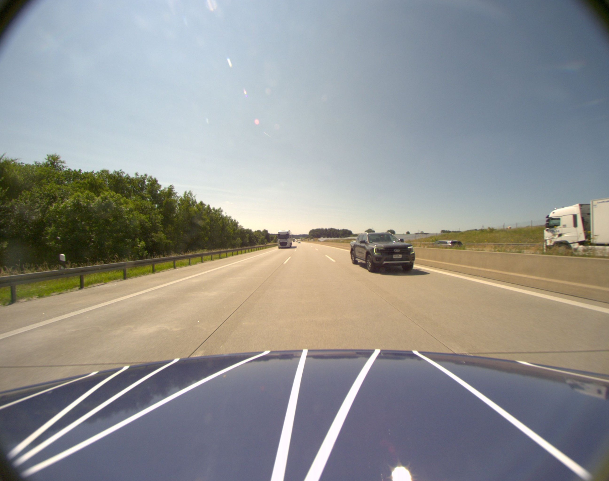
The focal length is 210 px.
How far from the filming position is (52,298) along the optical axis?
766 centimetres

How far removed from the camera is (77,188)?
20.3 metres

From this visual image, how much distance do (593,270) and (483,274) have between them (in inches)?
111

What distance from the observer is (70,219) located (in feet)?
51.1

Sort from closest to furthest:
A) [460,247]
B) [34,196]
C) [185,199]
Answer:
[460,247] → [34,196] → [185,199]

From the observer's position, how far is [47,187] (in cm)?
1883

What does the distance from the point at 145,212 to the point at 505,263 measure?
33391mm

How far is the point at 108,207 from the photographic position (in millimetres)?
16283

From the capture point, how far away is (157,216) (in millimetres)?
29738

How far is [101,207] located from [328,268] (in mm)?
18108

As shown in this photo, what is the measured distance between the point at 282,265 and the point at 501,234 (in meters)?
40.1

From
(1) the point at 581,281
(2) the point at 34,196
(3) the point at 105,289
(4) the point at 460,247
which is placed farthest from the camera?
(2) the point at 34,196

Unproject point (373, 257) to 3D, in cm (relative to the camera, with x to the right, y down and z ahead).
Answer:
(438, 95, 1380)

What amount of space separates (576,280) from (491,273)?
7.24ft

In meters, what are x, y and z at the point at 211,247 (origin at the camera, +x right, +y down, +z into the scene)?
(-23.24, 1.08, 52.70)

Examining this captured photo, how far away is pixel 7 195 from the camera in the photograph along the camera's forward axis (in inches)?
691

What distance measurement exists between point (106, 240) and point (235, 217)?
60.4 metres

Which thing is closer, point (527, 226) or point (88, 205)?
point (88, 205)

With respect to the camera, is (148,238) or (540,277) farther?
(148,238)

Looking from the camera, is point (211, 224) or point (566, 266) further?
point (211, 224)

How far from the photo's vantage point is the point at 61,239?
14.4 m

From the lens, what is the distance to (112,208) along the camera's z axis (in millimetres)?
16452

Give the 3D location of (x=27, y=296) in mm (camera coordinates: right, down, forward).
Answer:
(-10008, 1922, 7705)
